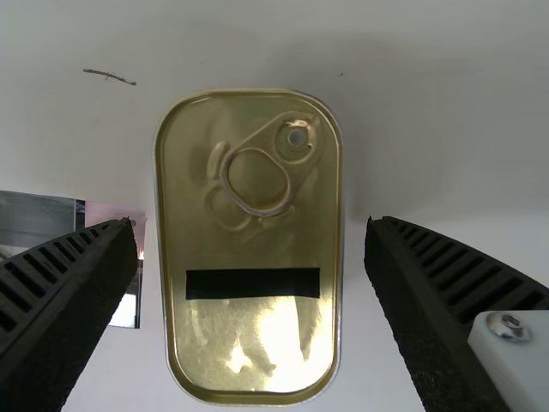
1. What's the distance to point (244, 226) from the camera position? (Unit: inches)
4.3 in or so.
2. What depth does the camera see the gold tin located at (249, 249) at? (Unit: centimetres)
11.0 cm, roughly.
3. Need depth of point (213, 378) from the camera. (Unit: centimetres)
The camera is 11.3 cm from point (213, 378).
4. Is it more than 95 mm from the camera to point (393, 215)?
yes
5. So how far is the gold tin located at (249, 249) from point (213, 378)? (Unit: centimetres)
Somewhere around 4.6 cm.
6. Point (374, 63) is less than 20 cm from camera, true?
yes
